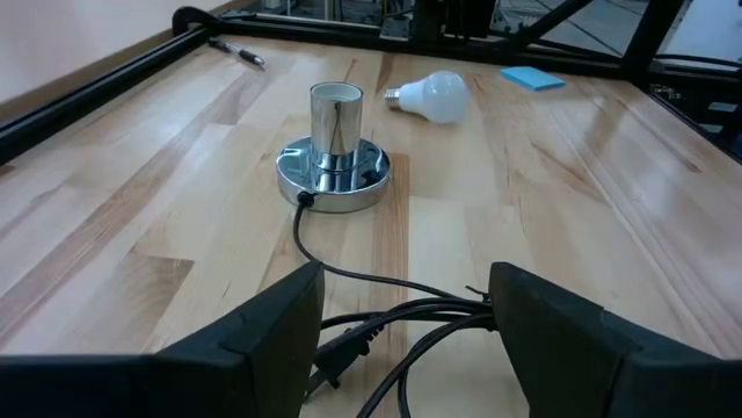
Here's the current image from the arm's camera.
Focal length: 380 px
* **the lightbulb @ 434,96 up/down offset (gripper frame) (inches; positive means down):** -1.3
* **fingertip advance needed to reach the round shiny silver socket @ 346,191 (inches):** 7.1
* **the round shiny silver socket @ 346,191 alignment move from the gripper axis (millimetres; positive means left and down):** [32, 28]
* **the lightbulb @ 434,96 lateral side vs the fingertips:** right
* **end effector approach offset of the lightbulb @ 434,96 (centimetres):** 33.4
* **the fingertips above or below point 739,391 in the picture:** above
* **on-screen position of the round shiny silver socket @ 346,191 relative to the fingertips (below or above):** above
